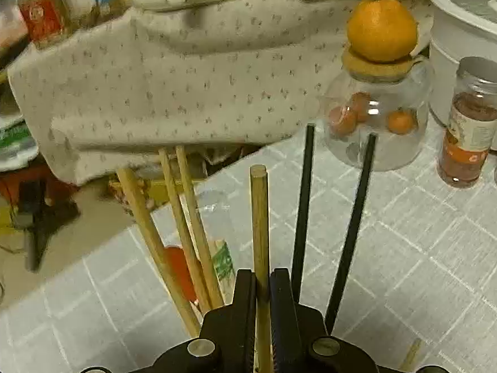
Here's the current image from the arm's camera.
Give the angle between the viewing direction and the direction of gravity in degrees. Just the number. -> 44
